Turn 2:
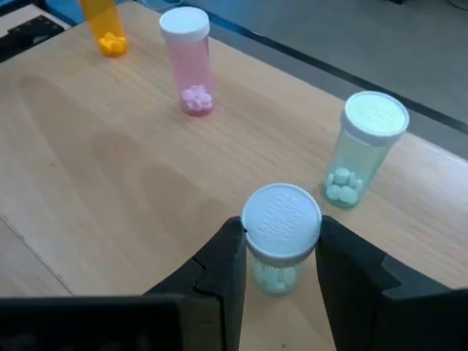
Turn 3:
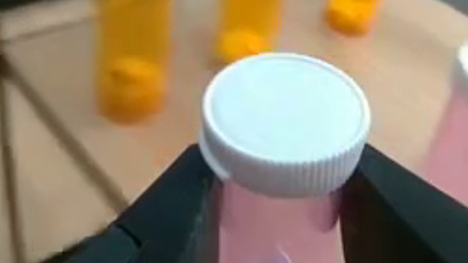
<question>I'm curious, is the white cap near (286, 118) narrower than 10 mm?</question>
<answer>no</answer>
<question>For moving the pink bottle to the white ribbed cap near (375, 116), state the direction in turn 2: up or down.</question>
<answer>down</answer>
